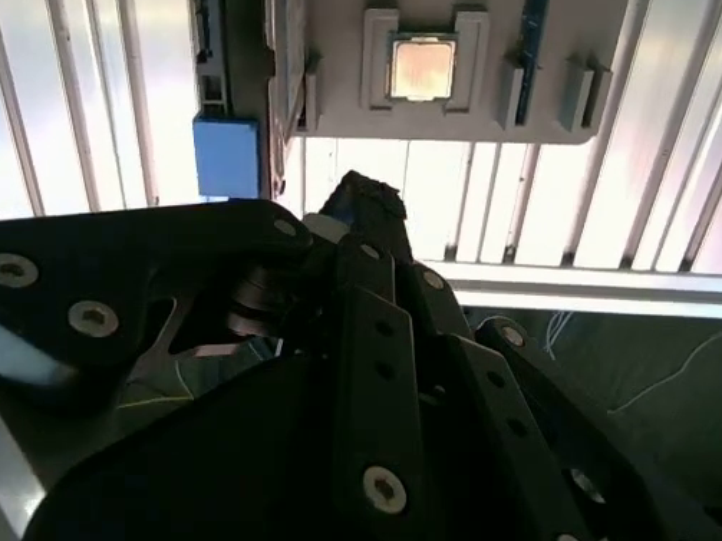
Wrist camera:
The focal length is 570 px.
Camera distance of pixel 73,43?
~0.309 metres
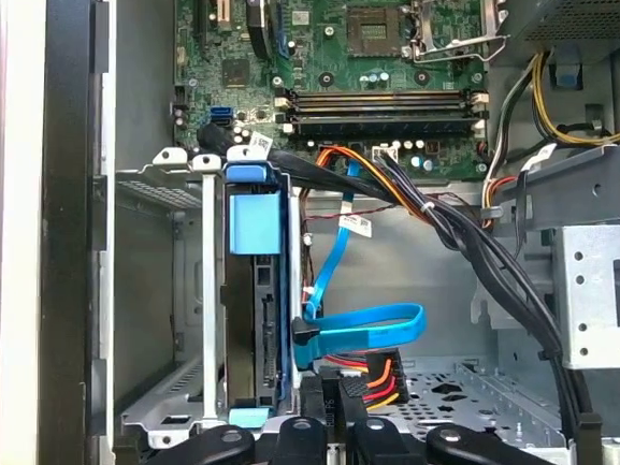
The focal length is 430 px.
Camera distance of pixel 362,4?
~0.339 metres
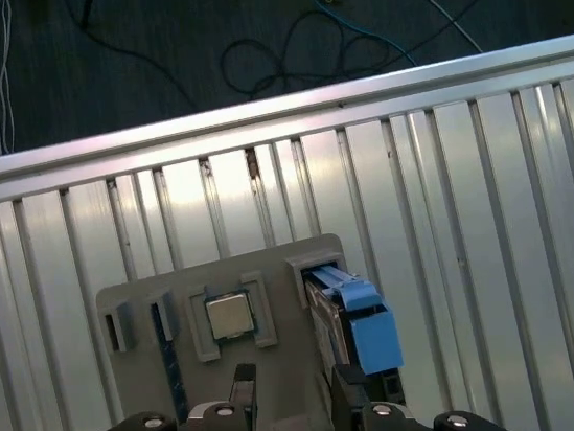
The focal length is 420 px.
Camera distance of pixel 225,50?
~1.188 metres
